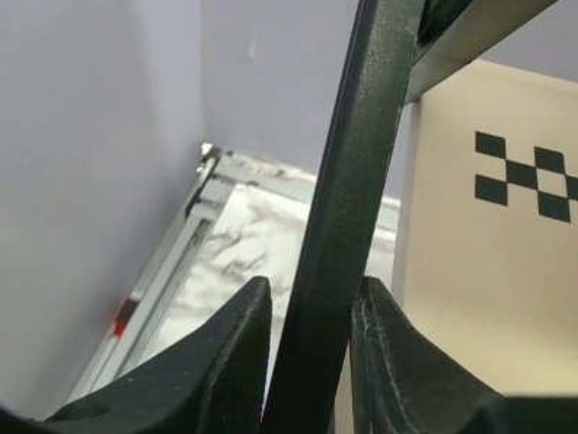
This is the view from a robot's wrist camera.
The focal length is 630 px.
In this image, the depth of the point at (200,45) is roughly 48.5 centimetres.
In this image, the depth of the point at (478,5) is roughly 9.6 centimetres.
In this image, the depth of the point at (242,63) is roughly 48.9 centimetres.
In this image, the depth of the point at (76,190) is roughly 35.9 centimetres.
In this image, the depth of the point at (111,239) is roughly 42.2 centimetres.
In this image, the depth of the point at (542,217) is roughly 21.0 centimetres.
